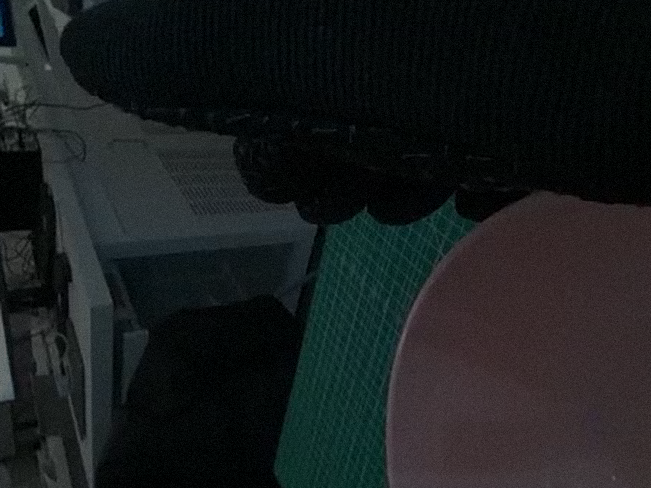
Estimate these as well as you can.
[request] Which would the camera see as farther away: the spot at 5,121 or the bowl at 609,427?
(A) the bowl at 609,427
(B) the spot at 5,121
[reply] (B) the spot at 5,121
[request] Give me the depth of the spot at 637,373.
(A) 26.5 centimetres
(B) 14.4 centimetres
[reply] (B) 14.4 centimetres
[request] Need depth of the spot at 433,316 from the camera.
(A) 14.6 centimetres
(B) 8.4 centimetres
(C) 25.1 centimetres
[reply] (A) 14.6 centimetres
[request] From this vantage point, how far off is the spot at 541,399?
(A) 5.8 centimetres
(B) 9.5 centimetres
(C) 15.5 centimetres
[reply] (C) 15.5 centimetres
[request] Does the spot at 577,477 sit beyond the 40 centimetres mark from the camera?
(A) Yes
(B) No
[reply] (B) No
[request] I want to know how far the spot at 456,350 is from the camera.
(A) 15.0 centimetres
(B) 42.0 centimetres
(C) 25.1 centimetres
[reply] (A) 15.0 centimetres
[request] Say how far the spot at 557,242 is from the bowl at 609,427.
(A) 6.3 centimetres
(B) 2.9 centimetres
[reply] (A) 6.3 centimetres
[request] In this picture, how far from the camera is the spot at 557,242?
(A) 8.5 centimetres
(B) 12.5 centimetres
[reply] (B) 12.5 centimetres
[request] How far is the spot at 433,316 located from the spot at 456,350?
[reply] 1.3 centimetres
